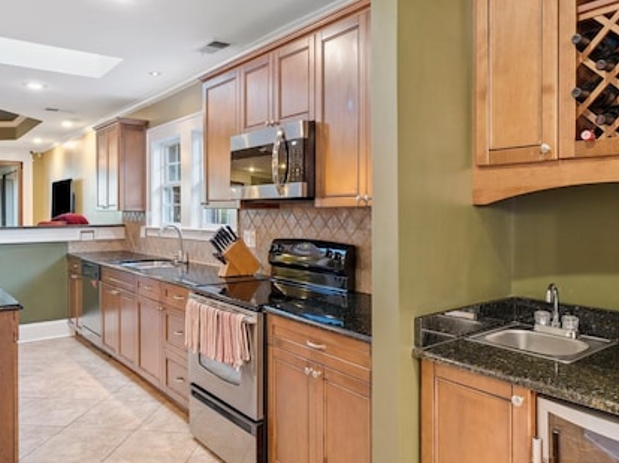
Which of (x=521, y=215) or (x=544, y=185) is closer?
(x=544, y=185)

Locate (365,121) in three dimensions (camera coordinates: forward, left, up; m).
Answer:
(2.38, -0.26, 0.52)

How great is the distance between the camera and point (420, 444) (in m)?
1.85

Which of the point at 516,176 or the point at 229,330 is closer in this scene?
the point at 516,176

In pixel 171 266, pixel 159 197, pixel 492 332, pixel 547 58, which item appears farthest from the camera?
pixel 159 197

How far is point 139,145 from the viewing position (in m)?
5.46

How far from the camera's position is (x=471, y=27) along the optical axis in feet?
6.49

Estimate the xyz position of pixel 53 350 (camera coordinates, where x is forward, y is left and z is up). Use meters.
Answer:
(5.13, 2.53, -1.16)

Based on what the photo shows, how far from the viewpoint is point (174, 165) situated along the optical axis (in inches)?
202

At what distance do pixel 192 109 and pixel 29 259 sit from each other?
244cm

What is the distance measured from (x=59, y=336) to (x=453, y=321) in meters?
4.93

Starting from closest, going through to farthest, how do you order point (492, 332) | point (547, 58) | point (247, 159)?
point (547, 58), point (492, 332), point (247, 159)

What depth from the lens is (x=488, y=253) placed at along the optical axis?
215 cm

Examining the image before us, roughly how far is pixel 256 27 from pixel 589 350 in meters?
2.74

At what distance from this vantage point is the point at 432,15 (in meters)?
1.85

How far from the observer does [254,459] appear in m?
2.55

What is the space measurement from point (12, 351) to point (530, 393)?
2312 mm

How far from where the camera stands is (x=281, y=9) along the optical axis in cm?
309

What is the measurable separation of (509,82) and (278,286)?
1829mm

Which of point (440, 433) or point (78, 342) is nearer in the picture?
point (440, 433)

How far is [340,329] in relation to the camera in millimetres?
2067

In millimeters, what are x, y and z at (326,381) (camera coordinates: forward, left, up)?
(2182, -73, -628)

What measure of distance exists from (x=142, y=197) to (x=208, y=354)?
3101 mm
